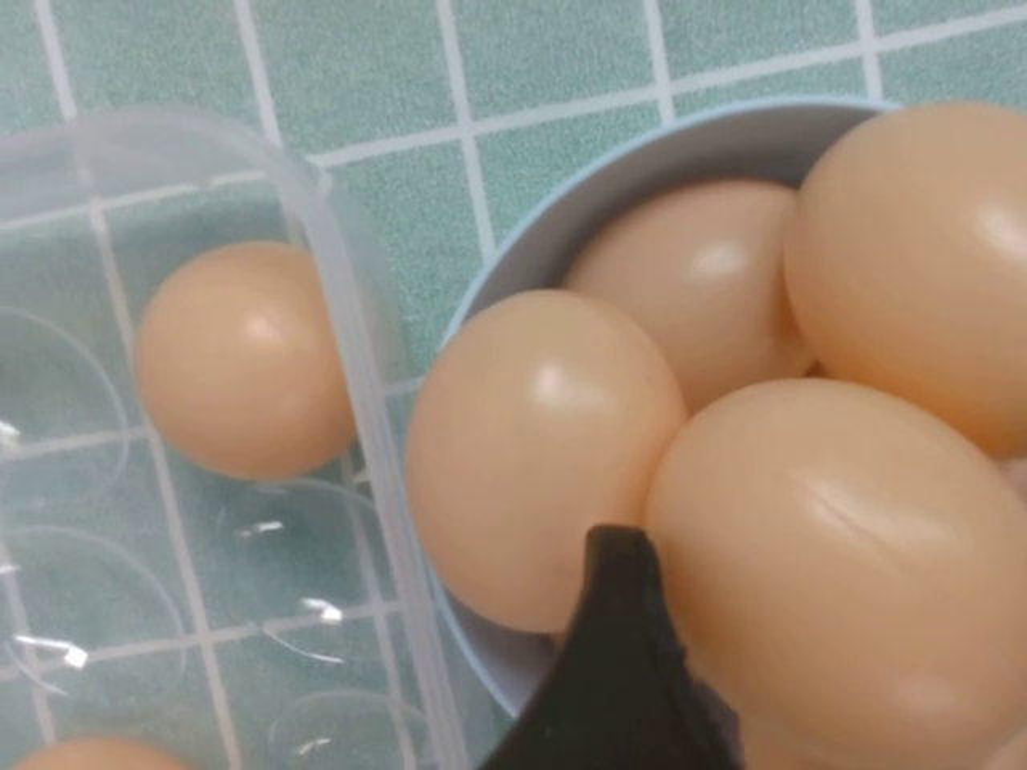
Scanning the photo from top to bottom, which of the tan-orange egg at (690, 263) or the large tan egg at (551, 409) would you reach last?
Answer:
the large tan egg
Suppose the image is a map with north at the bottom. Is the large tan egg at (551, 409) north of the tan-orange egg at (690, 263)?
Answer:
yes
